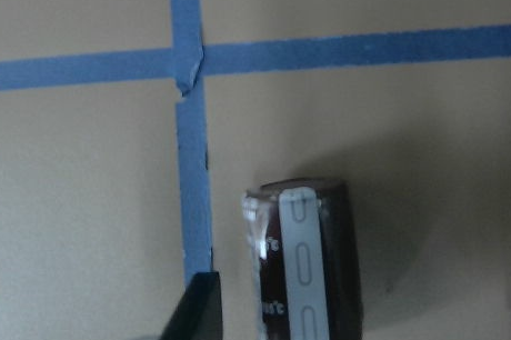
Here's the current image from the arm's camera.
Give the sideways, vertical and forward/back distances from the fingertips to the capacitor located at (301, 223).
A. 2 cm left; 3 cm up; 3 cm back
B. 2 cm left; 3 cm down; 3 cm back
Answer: A.
